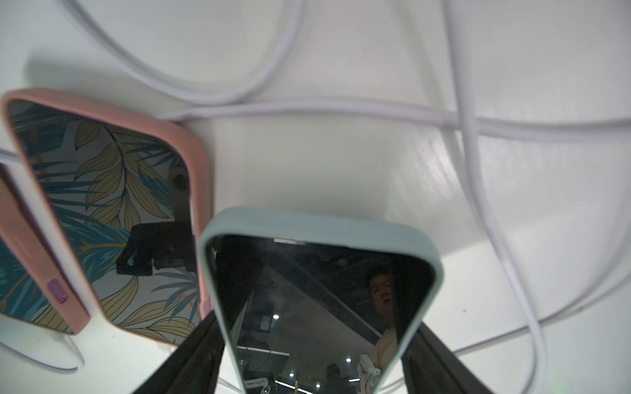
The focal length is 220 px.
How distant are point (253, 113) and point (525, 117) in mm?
89

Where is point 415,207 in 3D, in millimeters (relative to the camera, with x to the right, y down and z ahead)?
(42, 5, 89)

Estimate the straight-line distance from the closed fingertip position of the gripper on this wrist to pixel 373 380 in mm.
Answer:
41

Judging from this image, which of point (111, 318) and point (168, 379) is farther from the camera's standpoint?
point (111, 318)

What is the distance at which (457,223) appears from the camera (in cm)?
8.9

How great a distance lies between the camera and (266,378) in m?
0.110

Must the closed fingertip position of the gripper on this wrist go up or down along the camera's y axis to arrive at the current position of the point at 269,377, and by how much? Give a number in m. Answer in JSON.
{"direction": "down", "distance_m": 0.034}

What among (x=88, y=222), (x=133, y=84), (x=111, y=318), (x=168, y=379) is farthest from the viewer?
(x=111, y=318)

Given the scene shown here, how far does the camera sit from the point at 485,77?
66 millimetres

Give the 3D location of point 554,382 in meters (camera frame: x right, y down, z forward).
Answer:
(0.141, 0.102, 0.128)

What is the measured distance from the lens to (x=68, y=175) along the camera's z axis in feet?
0.309

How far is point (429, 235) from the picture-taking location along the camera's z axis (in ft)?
0.308

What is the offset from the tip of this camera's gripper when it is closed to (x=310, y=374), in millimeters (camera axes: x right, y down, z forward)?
(-1, 32, 13)

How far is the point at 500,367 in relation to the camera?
12.8cm

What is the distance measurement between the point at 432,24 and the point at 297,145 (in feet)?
0.172

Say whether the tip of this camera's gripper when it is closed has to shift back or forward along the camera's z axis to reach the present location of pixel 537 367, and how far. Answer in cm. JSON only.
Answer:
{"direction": "forward", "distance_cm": 2.9}

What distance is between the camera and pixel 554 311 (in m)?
0.103

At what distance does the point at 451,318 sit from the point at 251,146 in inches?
5.01

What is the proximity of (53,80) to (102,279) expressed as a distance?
0.327 ft

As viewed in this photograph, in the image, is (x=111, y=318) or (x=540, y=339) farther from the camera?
(x=111, y=318)

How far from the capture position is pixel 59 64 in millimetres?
82

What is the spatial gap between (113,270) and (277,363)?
10.3 centimetres

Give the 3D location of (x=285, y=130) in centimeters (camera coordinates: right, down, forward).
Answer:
(-0.9, -2.2, 8.2)

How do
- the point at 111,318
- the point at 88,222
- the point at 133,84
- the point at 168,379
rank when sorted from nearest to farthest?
the point at 168,379
the point at 133,84
the point at 88,222
the point at 111,318

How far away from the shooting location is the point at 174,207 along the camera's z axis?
9.4 centimetres

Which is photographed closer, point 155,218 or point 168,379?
point 168,379

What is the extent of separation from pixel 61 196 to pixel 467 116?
6.65 inches
